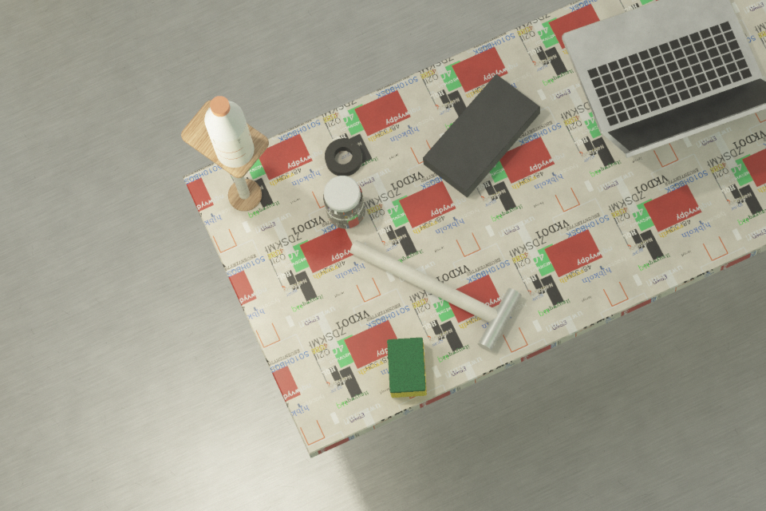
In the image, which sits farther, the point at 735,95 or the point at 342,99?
the point at 342,99

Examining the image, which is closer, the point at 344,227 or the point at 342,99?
the point at 344,227

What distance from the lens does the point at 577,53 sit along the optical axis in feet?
13.851

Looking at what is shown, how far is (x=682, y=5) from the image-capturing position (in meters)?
4.237

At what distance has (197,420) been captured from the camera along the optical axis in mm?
4860

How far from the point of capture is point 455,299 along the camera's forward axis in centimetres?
408.3

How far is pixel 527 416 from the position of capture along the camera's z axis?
4.818 metres

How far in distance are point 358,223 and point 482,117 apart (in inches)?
11.12

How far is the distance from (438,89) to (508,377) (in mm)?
831

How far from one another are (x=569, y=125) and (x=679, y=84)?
0.670 ft

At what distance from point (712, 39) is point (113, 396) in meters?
1.466

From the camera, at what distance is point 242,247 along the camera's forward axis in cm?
416.2

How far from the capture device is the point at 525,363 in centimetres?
485.2

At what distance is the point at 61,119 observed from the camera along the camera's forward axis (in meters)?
5.084

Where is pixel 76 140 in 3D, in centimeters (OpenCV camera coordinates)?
(-64.5, -24.2, 506.7)

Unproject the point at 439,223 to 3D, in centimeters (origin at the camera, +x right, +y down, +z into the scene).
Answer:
(9.7, -5.4, 415.2)
